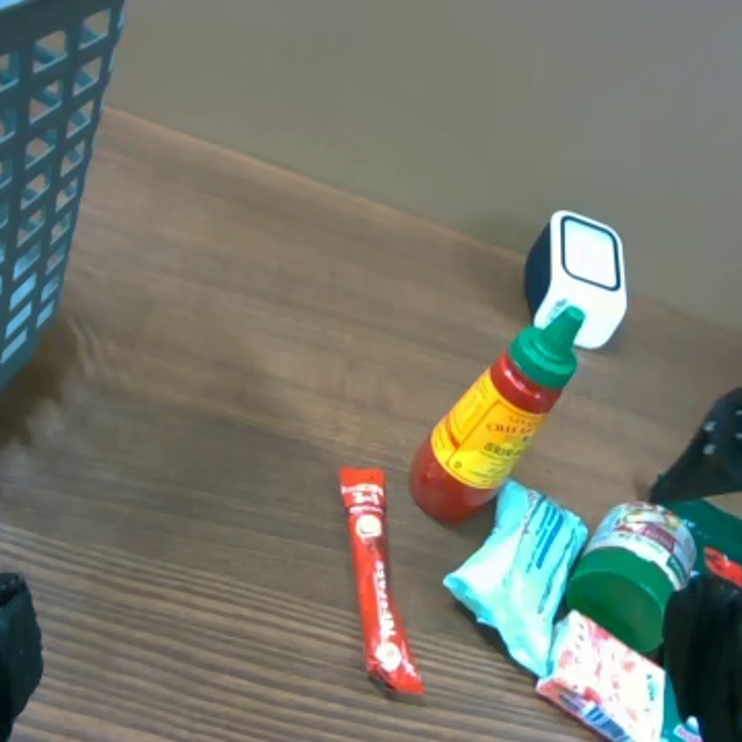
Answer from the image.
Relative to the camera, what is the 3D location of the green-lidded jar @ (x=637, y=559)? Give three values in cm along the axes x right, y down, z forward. (18.1, 12.3, 44.0)
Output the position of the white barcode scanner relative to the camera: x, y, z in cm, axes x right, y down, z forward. (21.8, -11.2, 69.1)
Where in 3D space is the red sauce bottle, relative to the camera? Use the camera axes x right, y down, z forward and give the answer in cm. (7.0, 5.4, 44.2)
